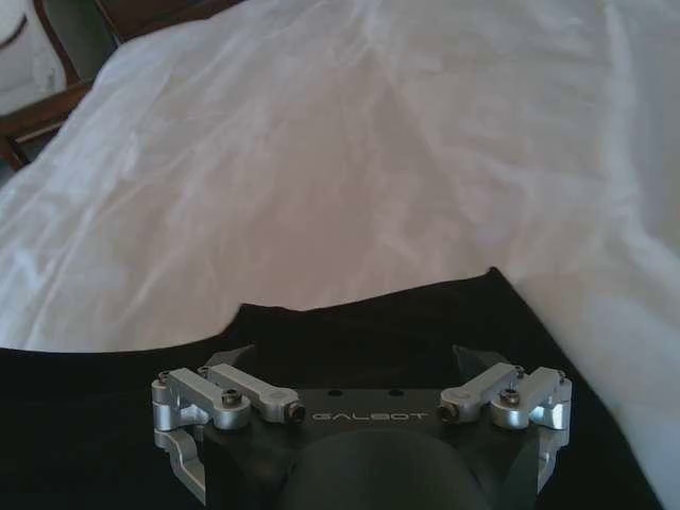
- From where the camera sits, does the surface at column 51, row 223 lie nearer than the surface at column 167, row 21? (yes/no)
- yes
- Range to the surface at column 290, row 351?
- around 26.2 cm
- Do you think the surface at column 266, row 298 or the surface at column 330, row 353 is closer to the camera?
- the surface at column 330, row 353
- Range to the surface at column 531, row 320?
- around 23.6 cm
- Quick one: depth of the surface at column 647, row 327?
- around 21.7 cm
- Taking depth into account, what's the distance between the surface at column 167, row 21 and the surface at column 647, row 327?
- around 278.5 cm
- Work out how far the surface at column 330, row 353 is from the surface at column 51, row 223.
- around 46.5 cm
